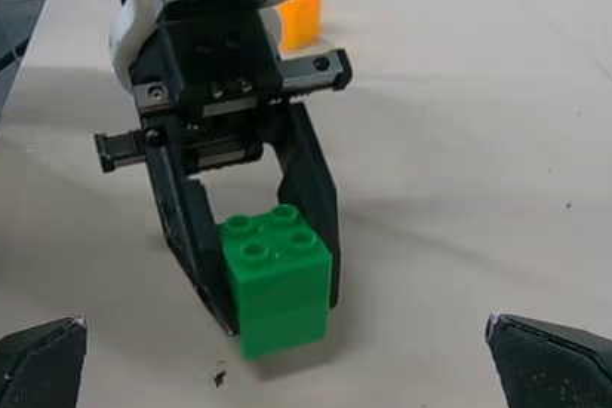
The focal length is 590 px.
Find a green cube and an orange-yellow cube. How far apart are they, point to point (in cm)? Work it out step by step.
Green cube: pixel (277, 260), depth ≈ 17.6 cm
Orange-yellow cube: pixel (301, 12), depth ≈ 36.7 cm
Gap across the image ≈ 16.2 cm
Depth gap = 36.7 − 17.6 = 19.1 cm
Total distance = √(gap across the image² + depth gap²) = √(16.2² + 19.1²) = 25.0 cm
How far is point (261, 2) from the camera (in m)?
0.19
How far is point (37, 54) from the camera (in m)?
0.43
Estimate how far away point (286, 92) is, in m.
0.20
